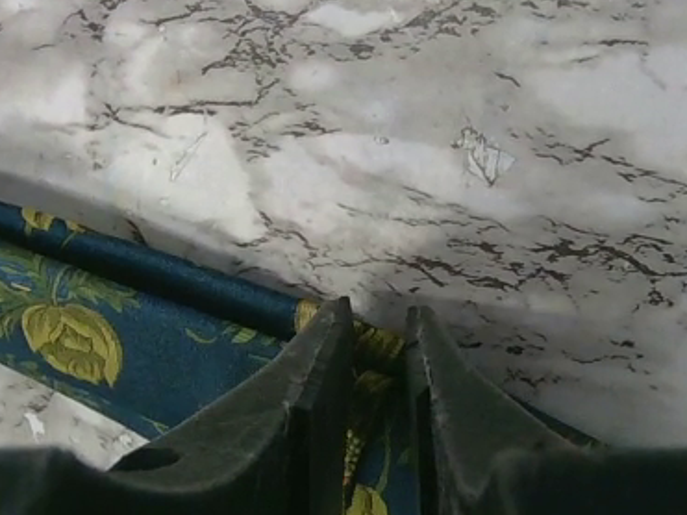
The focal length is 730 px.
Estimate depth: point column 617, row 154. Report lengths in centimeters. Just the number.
12.4

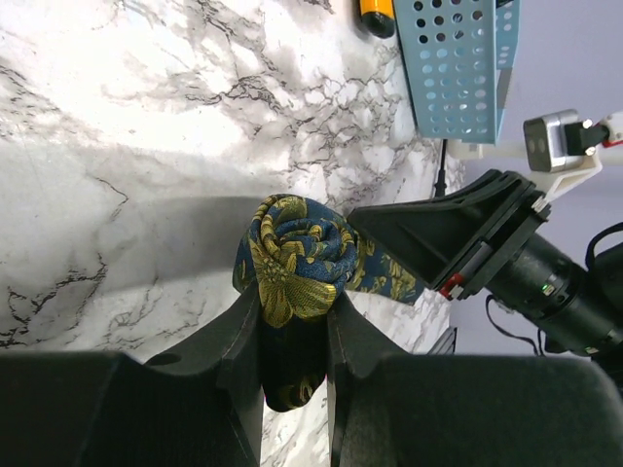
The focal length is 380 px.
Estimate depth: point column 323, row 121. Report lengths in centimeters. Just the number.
25.9

